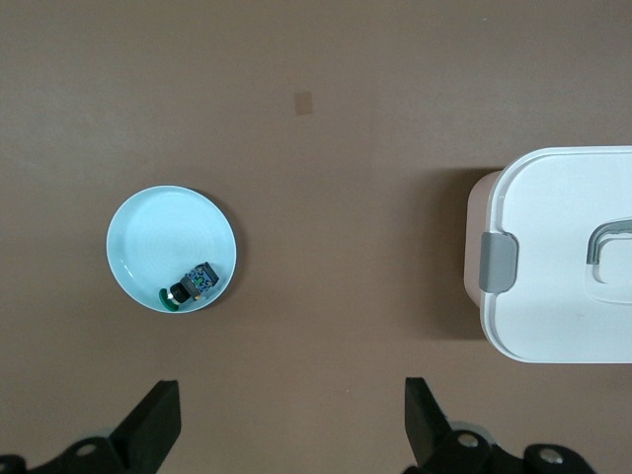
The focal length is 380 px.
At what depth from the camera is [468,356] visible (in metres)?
0.585

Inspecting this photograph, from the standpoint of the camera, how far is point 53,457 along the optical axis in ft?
2.043

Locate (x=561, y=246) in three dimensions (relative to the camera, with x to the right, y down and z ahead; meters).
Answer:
(0.257, 0.005, 0.402)

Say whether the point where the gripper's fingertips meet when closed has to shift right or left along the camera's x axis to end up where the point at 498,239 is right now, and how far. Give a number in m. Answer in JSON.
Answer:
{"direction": "right", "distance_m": 0.198}

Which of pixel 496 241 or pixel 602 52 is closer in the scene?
pixel 496 241

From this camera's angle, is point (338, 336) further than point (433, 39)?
Yes

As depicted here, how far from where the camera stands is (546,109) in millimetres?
523

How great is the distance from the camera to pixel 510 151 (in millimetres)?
533

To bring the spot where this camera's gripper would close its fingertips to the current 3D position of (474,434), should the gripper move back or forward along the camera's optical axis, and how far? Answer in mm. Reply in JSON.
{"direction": "back", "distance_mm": 59}

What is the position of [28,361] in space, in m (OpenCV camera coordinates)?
(-0.456, 0.189, 0.595)

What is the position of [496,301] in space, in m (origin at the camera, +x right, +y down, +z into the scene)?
(0.191, 0.065, 0.411)

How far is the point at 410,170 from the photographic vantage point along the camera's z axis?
0.539 metres

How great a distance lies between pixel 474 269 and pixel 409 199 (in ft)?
0.454

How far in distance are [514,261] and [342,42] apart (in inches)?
13.96

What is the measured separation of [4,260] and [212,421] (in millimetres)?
400

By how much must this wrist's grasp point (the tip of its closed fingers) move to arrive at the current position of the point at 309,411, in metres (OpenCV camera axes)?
(-0.005, 0.207, 0.440)

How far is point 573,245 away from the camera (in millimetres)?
402

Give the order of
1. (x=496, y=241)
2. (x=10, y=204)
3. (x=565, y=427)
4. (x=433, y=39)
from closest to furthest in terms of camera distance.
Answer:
(x=496, y=241)
(x=433, y=39)
(x=10, y=204)
(x=565, y=427)

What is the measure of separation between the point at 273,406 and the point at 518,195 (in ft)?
1.531

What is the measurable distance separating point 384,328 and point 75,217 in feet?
1.594

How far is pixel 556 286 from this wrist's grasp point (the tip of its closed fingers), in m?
0.362

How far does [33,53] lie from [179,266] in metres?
0.348

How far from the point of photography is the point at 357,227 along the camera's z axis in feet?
1.816

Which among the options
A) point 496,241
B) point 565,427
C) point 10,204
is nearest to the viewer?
point 496,241

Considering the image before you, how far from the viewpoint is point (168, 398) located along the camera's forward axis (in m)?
0.138

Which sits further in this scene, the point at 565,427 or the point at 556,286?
the point at 565,427

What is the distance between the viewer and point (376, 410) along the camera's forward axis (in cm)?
60.2
